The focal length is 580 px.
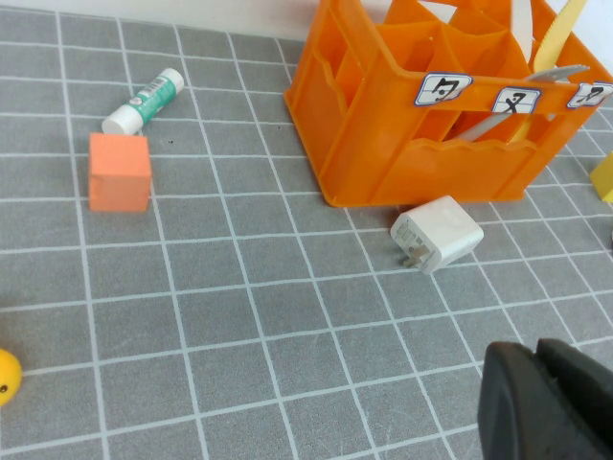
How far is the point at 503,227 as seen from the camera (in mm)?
480

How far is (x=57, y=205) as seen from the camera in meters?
0.359

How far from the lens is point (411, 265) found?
1.363 feet

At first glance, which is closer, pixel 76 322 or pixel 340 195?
pixel 76 322

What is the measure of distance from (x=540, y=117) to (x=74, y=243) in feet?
1.081

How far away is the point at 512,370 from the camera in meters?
0.097

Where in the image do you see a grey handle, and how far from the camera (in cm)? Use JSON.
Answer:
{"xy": [488, 126], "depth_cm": 41.6}

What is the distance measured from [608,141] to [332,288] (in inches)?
16.33

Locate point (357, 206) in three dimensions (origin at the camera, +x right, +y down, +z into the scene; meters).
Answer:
(0.041, -0.024, 0.437)

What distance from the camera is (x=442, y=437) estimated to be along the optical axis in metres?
0.342

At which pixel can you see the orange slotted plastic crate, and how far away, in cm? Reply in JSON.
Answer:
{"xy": [401, 144], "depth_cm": 38.5}

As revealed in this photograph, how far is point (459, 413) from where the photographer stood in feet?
1.167

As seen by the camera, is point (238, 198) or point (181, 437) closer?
point (181, 437)

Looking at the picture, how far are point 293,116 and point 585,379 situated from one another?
1.322 ft

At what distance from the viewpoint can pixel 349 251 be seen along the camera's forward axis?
16.14 inches

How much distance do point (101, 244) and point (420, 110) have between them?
0.212 m

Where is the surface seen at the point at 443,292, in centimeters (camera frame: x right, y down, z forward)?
(10.1, 3.9, 41.4)

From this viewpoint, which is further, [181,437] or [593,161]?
[593,161]

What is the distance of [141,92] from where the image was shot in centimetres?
41.9
